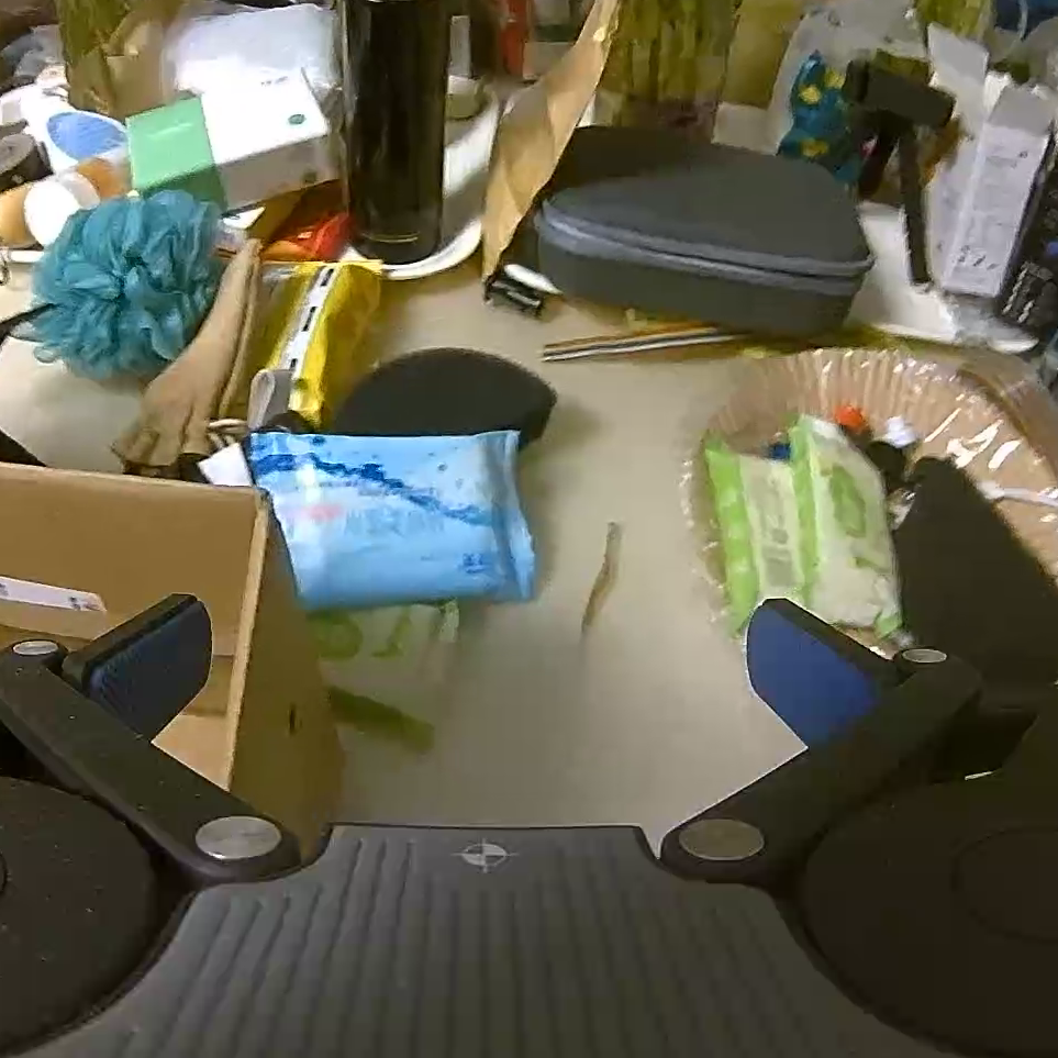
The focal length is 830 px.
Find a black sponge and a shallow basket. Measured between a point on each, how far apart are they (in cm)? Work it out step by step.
Black sponge: pixel (449, 391), depth ≈ 41.4 cm
Shallow basket: pixel (979, 400), depth ≈ 43.1 cm
Difference across the image ≈ 31.4 cm
Depth difference = 43.1 − 41.4 = 1.7 cm
Total distance = √(difference across the image² + depth difference²) = √(31.4² + 1.7²) = 31.4 cm
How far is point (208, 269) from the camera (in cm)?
43.8
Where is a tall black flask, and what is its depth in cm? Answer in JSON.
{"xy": [399, 81], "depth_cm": 45.6}
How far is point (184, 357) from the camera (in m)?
0.411
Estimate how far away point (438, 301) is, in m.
0.531
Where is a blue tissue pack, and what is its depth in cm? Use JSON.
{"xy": [402, 510], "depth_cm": 35.7}
